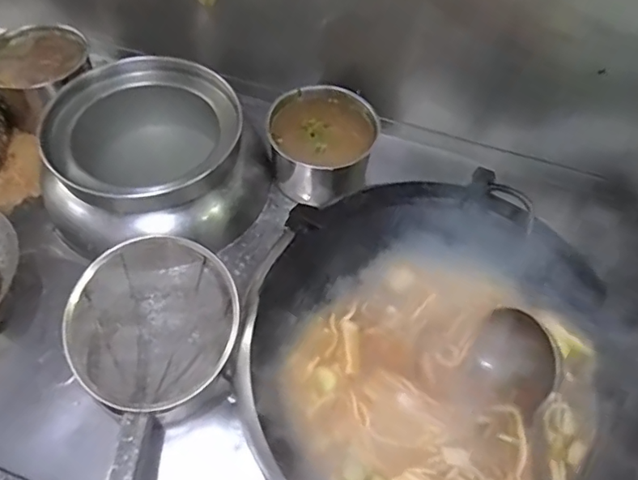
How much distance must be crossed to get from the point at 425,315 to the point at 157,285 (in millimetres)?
390

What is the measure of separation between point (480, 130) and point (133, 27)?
79.1cm

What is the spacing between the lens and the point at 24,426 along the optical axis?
2.255 feet

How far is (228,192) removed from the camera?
2.767 feet

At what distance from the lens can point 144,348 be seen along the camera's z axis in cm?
72.8

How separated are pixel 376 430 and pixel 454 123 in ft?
2.522

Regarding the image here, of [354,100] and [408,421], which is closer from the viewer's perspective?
[408,421]

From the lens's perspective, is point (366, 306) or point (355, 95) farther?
point (355, 95)

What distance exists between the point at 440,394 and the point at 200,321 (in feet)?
1.112

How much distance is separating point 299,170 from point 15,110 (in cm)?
54.0

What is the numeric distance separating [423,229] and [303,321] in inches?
8.16

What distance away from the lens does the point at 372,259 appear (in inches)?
27.39

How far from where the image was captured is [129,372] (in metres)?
0.708

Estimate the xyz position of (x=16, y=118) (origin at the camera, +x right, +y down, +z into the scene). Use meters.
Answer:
(-0.562, -0.225, 0.953)

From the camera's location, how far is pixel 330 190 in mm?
925

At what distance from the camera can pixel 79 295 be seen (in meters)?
0.707

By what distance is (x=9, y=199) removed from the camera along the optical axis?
89.0cm

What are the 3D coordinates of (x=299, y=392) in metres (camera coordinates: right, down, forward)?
(-0.023, 0.177, 0.600)

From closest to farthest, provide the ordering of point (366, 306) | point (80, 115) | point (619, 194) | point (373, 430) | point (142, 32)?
point (373, 430)
point (366, 306)
point (80, 115)
point (619, 194)
point (142, 32)

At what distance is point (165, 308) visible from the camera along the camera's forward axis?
754 millimetres

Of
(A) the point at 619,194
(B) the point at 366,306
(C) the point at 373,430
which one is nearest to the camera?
(C) the point at 373,430

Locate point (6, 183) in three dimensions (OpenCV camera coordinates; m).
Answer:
(-0.562, -0.101, 0.923)

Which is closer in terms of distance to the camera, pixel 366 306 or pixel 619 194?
pixel 366 306
